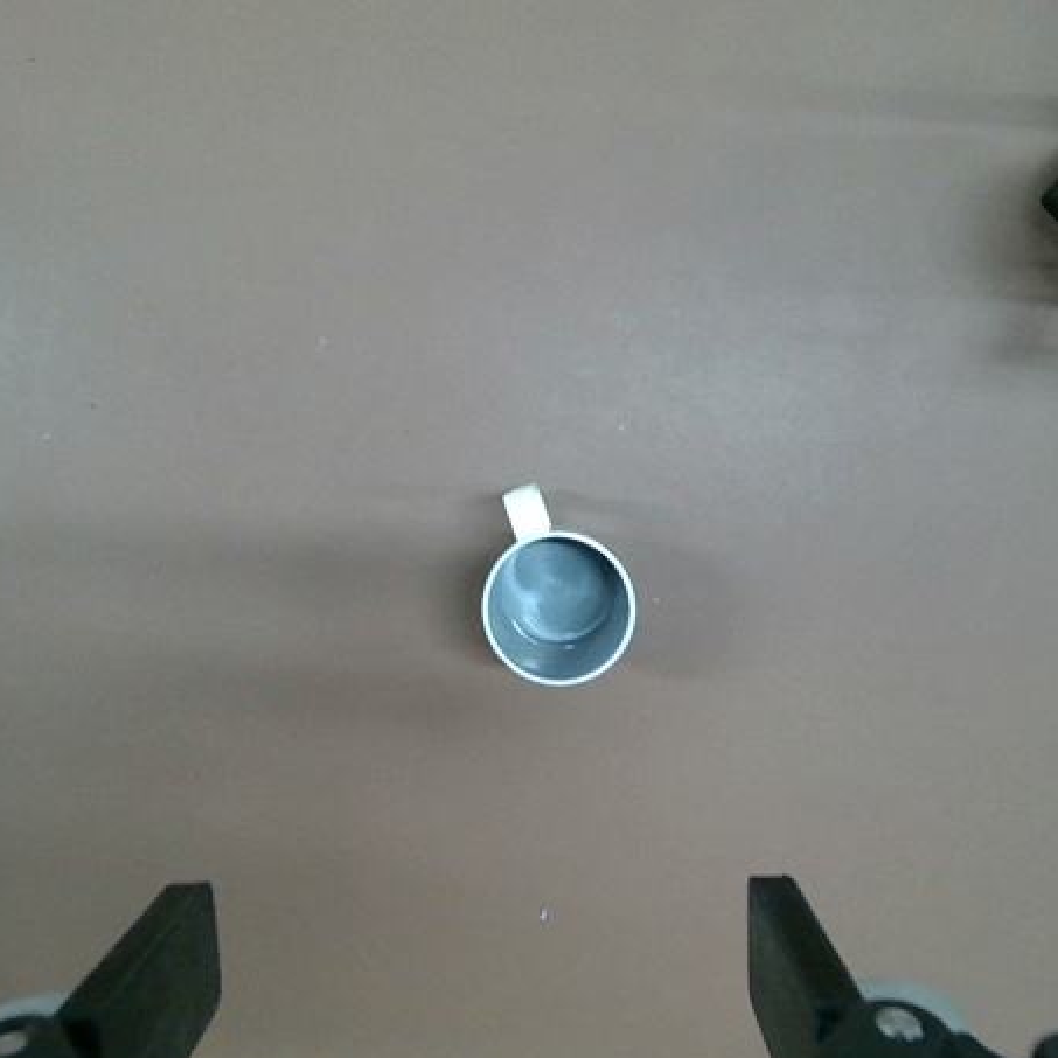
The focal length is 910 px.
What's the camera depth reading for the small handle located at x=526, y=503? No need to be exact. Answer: Around 22 inches
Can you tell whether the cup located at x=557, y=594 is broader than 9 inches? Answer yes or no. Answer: No
